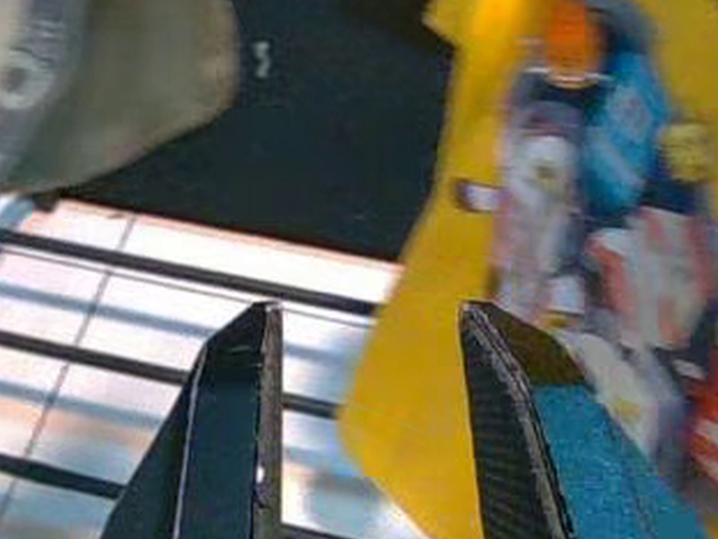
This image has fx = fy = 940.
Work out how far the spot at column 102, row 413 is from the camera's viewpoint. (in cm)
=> Depth: 90.6 centimetres.
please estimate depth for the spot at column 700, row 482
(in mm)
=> Roughly 308 millimetres.
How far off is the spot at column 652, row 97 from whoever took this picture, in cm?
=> 31.4 centimetres from the camera.
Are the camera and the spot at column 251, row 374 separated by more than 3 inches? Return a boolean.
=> True
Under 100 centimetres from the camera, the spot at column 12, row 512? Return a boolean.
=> True
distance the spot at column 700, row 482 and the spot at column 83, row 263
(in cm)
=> The distance is about 80.3 centimetres.
